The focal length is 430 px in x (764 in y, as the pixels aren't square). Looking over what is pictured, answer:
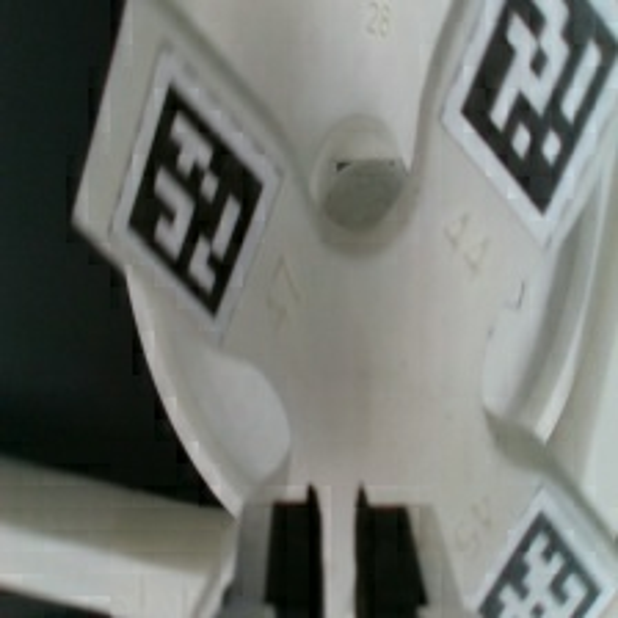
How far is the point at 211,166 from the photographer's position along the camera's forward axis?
0.083m

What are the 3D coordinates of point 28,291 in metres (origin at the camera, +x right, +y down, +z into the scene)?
(-0.135, -0.003, 0.208)

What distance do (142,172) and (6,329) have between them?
176 millimetres

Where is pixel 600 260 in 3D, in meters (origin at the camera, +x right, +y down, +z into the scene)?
(0.118, -0.010, 0.180)

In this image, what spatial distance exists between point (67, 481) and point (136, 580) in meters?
0.053

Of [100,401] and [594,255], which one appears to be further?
[100,401]

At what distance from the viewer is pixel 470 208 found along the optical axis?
0.267 feet

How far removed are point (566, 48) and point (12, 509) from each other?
0.803 feet

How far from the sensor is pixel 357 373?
9.0 cm

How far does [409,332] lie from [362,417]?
0.014 metres

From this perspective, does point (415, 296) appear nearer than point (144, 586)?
Yes

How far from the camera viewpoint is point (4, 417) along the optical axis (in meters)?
0.223

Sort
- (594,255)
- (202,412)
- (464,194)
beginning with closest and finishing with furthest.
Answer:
(464,194), (594,255), (202,412)

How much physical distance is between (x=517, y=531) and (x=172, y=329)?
0.500 ft

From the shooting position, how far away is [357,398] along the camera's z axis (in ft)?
0.299

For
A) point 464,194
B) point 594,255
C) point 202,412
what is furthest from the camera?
point 202,412

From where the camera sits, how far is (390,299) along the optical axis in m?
0.086

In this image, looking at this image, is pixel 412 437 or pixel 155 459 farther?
pixel 155 459

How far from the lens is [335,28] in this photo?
179 millimetres

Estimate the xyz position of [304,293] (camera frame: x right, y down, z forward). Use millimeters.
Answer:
(-2, -1, 87)

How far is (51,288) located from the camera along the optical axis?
8.17 inches

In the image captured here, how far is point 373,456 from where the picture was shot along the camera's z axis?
0.308ft

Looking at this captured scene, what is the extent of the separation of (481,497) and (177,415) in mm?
145
